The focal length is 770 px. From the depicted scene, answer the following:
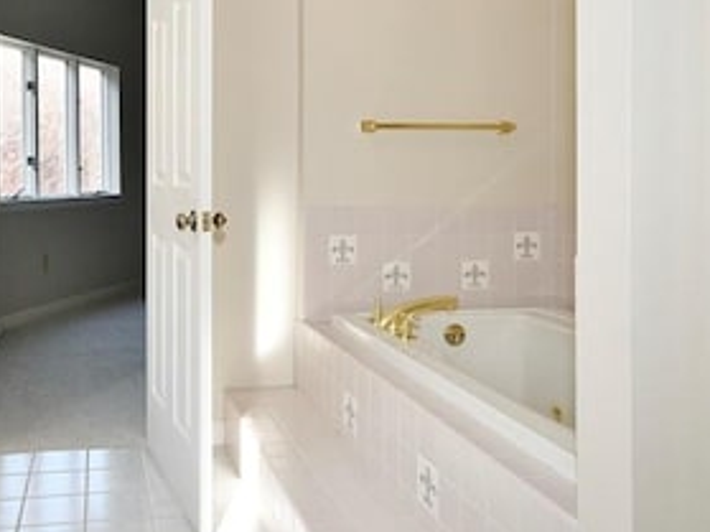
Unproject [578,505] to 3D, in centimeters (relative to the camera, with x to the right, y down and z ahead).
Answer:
(33, 36, 132)

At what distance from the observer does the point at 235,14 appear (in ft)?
8.84

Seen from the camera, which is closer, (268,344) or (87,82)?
(268,344)

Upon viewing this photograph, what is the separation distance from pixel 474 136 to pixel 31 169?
3.47 m

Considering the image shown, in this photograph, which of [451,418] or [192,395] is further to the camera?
[192,395]

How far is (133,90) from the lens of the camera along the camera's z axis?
6.19 metres

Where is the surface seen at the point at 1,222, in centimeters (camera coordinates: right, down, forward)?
(-228, -27, 469)

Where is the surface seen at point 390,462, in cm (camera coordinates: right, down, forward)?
(7, 49, 209)

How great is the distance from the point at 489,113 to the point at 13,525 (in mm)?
2168

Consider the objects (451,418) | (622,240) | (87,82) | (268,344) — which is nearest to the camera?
(622,240)

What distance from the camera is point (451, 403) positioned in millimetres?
1947

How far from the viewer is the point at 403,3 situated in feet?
9.39

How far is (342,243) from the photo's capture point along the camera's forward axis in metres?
2.90

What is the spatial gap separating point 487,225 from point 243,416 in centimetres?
117

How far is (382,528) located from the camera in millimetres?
1873

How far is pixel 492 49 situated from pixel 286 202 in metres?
0.99

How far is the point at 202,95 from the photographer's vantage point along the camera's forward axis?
2035 millimetres

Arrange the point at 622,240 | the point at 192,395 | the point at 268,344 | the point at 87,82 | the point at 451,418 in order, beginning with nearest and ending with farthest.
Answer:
the point at 622,240
the point at 451,418
the point at 192,395
the point at 268,344
the point at 87,82

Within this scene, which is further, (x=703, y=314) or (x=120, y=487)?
(x=120, y=487)

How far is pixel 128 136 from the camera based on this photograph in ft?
20.5

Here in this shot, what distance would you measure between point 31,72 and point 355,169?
3254 mm

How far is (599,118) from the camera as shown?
3.87 ft

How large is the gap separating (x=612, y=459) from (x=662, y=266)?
284 mm
